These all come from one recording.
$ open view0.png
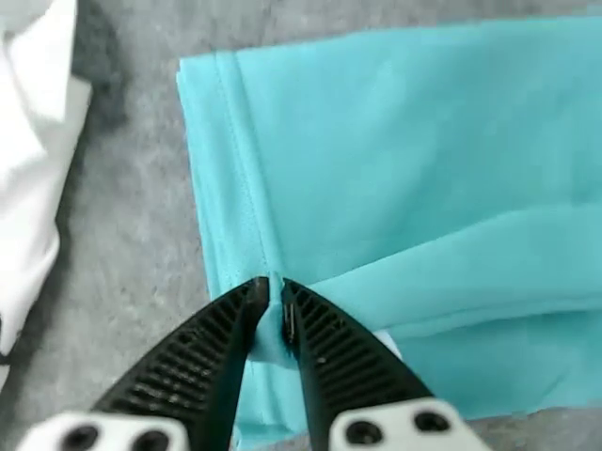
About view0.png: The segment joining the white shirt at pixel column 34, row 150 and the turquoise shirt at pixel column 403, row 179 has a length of 116 millimeters.
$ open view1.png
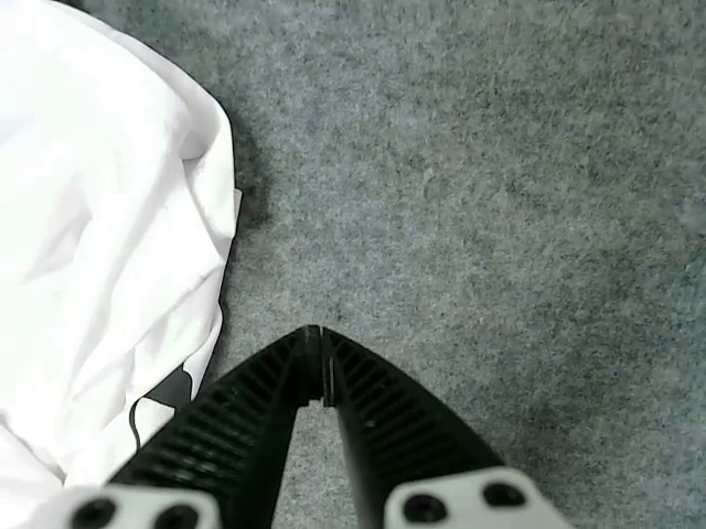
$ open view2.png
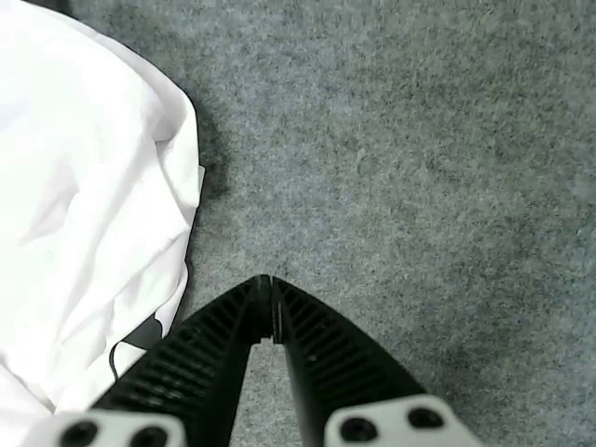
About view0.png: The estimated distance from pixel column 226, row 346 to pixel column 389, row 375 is 37 millimeters.
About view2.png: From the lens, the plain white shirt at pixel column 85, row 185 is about 194 millimeters away.
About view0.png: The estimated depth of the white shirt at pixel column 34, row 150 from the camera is 130 millimeters.
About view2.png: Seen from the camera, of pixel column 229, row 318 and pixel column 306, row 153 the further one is pixel column 306, row 153.
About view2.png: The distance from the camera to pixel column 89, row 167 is 190 millimeters.
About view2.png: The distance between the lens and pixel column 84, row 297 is 211 millimeters.
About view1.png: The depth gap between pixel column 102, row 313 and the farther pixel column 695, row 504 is 59 millimeters.
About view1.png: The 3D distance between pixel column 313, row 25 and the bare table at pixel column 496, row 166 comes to 98 millimeters.
